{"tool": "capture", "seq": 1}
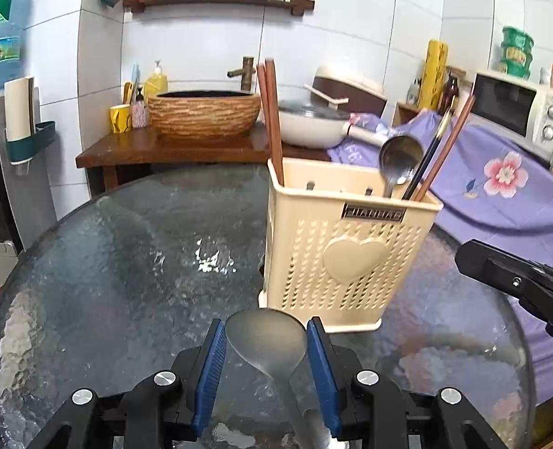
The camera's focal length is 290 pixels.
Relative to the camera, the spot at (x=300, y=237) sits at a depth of 0.208 m.
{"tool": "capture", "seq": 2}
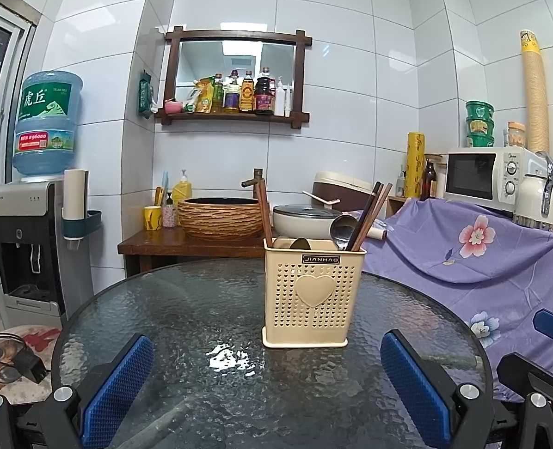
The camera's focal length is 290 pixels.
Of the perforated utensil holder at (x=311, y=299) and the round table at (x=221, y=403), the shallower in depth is the round table.
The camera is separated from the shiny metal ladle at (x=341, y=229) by 0.434 m.
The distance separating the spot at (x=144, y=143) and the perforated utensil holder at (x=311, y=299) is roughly 1.165 m.
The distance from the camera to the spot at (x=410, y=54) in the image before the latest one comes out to 1.118 m.
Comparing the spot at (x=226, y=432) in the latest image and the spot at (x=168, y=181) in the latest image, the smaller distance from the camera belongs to the spot at (x=226, y=432) in the latest image.
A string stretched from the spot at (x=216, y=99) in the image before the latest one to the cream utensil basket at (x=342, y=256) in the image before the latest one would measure 0.688 m.
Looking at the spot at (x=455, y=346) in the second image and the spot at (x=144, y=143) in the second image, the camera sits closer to the spot at (x=455, y=346) in the second image.
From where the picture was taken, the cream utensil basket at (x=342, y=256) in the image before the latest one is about 0.221 m away.
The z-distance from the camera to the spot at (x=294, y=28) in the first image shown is 1.013 m.
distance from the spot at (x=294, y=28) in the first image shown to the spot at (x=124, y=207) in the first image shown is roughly 1.052 m
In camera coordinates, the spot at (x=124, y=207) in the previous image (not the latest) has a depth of 0.456 m.
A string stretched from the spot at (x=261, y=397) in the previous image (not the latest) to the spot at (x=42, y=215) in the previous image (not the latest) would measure 0.968 m.
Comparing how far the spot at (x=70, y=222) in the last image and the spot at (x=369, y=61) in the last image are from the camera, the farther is the spot at (x=369, y=61) in the last image.
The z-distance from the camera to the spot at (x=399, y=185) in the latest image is 1.518 m.
